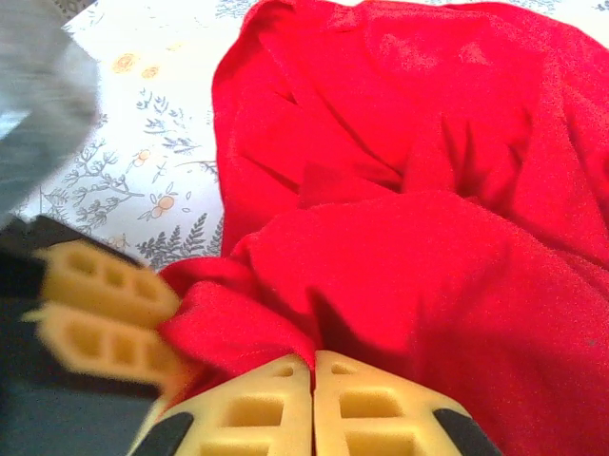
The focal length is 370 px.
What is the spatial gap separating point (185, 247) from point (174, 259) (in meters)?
0.011

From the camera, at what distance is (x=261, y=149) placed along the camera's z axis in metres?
0.241

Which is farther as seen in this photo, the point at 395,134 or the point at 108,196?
the point at 108,196

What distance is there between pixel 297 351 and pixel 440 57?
24.2 cm

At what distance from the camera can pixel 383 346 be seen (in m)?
0.099

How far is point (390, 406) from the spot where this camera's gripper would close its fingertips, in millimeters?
27

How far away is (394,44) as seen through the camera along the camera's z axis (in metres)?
0.270

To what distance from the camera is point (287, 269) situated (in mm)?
108

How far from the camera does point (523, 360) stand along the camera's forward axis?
0.332 ft

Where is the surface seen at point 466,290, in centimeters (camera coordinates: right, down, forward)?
(4.4, 1.7, 10.2)

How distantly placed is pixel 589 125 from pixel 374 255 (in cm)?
15.1

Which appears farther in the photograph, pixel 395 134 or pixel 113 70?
pixel 113 70

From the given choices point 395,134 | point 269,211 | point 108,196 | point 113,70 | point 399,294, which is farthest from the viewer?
point 113,70

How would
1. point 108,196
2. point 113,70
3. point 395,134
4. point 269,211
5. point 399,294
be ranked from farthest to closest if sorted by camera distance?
point 113,70
point 108,196
point 395,134
point 269,211
point 399,294

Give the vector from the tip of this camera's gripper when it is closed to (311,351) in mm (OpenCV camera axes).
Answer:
(0, -7, -7)

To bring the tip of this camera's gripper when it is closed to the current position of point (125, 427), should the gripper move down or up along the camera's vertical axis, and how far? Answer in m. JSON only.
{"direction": "down", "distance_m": 0.017}

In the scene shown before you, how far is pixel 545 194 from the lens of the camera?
0.159 m

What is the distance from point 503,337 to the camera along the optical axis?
0.102m

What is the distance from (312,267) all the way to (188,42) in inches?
13.42

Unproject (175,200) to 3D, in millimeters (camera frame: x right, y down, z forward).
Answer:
(-96, -20, 271)

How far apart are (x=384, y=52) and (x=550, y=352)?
23.8 cm

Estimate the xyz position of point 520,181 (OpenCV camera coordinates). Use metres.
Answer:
(0.095, -0.020, 0.164)

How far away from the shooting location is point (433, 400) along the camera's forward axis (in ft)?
0.217

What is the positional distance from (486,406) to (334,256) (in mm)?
59

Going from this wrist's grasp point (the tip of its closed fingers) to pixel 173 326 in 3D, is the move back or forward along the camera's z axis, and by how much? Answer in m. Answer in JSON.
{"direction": "forward", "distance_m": 0.020}

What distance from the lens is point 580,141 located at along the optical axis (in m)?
0.177

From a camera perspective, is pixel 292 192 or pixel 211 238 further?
pixel 211 238
